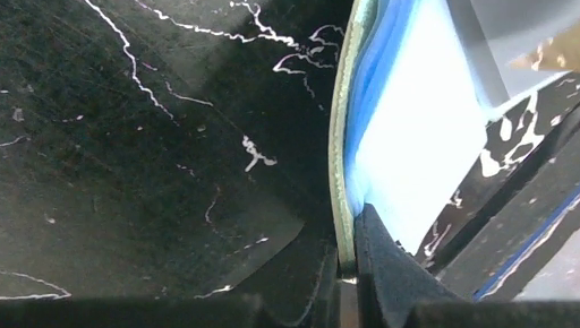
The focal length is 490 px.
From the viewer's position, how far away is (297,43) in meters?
0.132

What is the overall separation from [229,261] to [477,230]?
15.8 cm

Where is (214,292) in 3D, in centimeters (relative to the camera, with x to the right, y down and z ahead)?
(-2.5, 4.3, 17.2)

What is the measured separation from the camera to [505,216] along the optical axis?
27.4 centimetres

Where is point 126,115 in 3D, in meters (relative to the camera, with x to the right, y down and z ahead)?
(-0.038, -0.011, 0.120)

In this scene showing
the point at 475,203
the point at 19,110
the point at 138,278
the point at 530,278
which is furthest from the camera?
the point at 530,278

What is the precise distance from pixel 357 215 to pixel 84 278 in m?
0.076

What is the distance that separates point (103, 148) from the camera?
122 mm

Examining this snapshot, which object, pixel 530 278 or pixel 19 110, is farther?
pixel 530 278

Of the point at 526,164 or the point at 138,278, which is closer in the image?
the point at 138,278

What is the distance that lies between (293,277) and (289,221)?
8.4 cm

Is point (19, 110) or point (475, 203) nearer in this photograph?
point (19, 110)

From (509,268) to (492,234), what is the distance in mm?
50

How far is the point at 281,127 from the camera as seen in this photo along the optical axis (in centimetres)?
14.5

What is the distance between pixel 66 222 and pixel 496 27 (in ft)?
0.435

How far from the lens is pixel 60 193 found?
0.404 feet

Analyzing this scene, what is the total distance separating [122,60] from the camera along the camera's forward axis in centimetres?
11.2

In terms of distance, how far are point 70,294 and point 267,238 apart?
0.196ft

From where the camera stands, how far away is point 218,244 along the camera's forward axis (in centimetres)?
16.0

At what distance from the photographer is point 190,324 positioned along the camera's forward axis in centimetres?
3.4

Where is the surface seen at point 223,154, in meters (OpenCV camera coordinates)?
(-0.018, -0.003, 0.140)

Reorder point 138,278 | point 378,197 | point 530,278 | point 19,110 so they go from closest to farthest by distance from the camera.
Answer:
point 19,110 < point 378,197 < point 138,278 < point 530,278

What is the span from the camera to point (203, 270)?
0.163 meters
